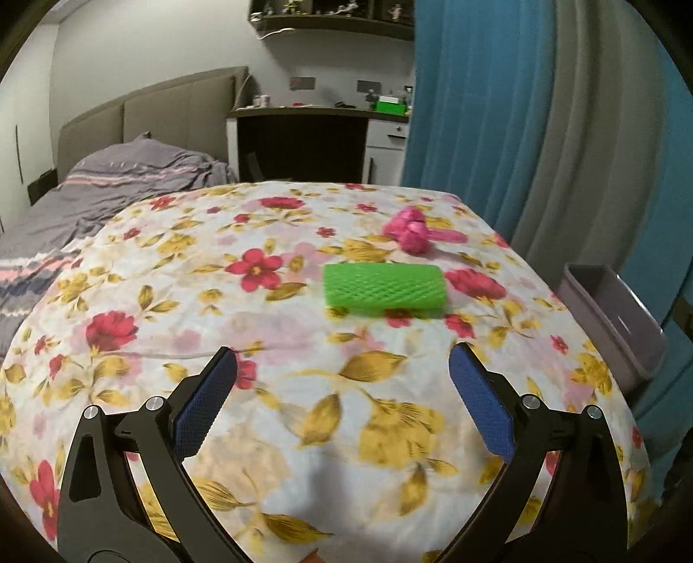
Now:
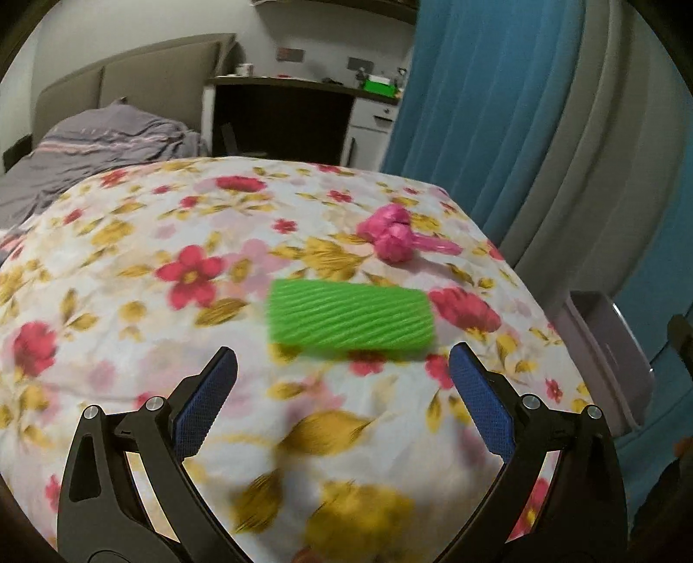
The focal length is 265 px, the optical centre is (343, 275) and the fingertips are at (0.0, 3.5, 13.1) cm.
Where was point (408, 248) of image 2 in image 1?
[424, 240]
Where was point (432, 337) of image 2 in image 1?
[448, 302]
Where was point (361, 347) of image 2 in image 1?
[394, 307]
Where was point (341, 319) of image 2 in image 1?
[378, 286]
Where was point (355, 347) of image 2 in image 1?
[389, 307]
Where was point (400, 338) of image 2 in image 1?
[422, 298]
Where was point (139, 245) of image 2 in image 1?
[205, 251]
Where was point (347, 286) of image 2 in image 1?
[380, 265]
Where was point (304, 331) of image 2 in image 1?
[351, 296]
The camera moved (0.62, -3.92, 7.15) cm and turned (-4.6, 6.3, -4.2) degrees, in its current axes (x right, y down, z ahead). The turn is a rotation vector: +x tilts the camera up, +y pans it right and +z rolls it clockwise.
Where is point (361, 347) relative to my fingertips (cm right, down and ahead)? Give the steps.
Same point in image 1: (394, 307)
Lens distortion: small
With the camera's turn undone = (394, 307) rotated by (4.6, -6.3, 4.2) degrees = (362, 288)
Parallax in y = 288 - 347 = -59 px
Pixels from centre = 288 - 275 = 13 px
Depth = (focal length · move down - pixels from centre · move ahead) / parallax = (265 · (-3.92) - 13 · 7.15) / (-59) = (-1038.8 - 92.95) / (-59) = -1131.75 / (-59) = 19.2 cm
Right of the camera ≈ 1.3 cm
Down from the camera ≈ 5.4 cm
From the fingertips = (right, down, depth) - fingertips = (1.3, 5.4, 19.2) - (0.0, 3.5, 13.1) = (1.3, 1.9, 6.1) cm
If I closed now, would that point be between the fingertips? no
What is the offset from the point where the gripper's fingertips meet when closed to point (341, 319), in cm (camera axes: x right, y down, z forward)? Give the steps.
Same point in image 1: (378, 286)
Lens distortion: small
With the camera's turn undone = (378, 286) rotated by (4.6, -6.3, 4.2) degrees = (349, 266)
Parallax in y = 266 - 319 = -53 px
Pixels from centre = 266 - 275 = -9 px
Depth = (focal length · move down - pixels from centre · move ahead) / parallax = (265 · (-3.92) - (-9) · 7.15) / (-53) = (-1038.8 - (-64.35)) / (-53) = -974.45 / (-53) = 18.4 cm
Right of the camera = (x - centre x) · depth / focal length = (341 - 343) · 18.4 / 265 = -0.1 cm
Down from the camera = (y - centre y) · depth / focal length = (319 - 275) · 18.4 / 265 = 3.1 cm
From the fingertips = (right, down, depth) - fingertips = (-0.1, 3.1, 18.4) - (0.0, 3.5, 13.1) = (-0.1, -0.4, 5.3) cm
If I closed now, would that point be between the fingertips? no
